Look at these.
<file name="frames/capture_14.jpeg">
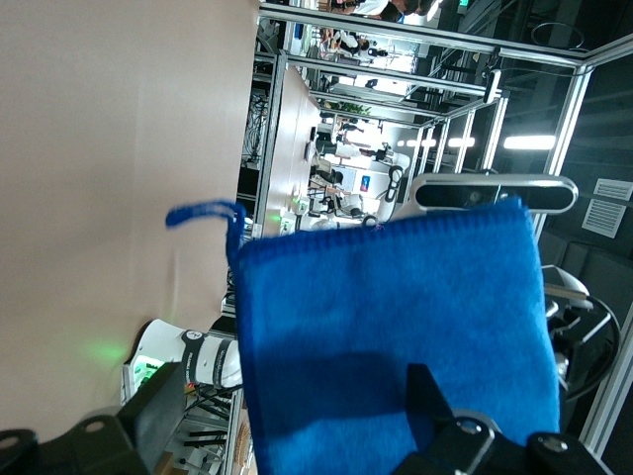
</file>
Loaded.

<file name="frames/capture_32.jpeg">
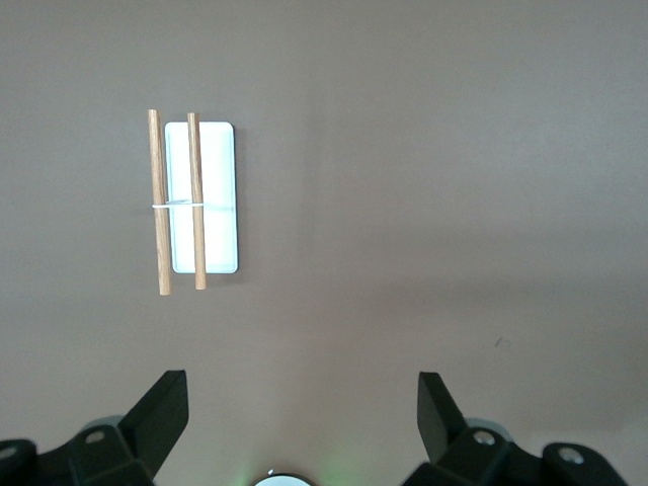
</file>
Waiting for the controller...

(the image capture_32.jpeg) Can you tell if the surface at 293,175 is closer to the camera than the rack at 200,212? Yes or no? no
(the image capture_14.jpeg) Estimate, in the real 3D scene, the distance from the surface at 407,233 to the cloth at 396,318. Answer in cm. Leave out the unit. 3.4
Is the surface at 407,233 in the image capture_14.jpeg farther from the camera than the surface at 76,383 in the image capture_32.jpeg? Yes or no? no
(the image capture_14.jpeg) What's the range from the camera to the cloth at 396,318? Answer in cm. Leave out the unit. 15.3
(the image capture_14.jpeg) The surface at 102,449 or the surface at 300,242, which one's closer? surface at 102,449
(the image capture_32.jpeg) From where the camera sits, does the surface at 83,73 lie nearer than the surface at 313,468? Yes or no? yes
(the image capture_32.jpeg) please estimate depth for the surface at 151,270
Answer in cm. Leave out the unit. 65.7
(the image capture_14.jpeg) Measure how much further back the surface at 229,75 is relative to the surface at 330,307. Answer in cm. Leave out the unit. 105.8
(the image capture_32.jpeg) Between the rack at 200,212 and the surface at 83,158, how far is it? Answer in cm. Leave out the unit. 25.1
